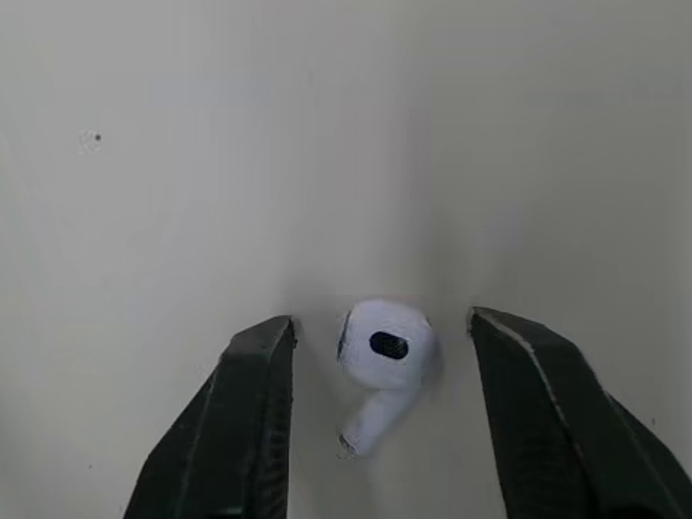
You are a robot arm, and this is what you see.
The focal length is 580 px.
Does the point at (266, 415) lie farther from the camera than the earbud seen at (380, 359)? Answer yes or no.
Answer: No
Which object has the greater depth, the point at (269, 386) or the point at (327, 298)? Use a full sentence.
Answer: Of the two, the point at (269, 386) and the point at (327, 298), the farther is the point at (327, 298).
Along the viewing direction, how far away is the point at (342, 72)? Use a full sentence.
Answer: In this image, the depth of the point at (342, 72) is roughly 9.4 centimetres.
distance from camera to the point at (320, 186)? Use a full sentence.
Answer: The z-distance from the camera to the point at (320, 186) is 9.8 centimetres.
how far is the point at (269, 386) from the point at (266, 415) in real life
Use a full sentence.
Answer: The distance of the point at (266, 415) from the point at (269, 386) is about 0.5 centimetres.
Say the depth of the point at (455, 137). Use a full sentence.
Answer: The distance from the camera to the point at (455, 137) is 9.5 centimetres.
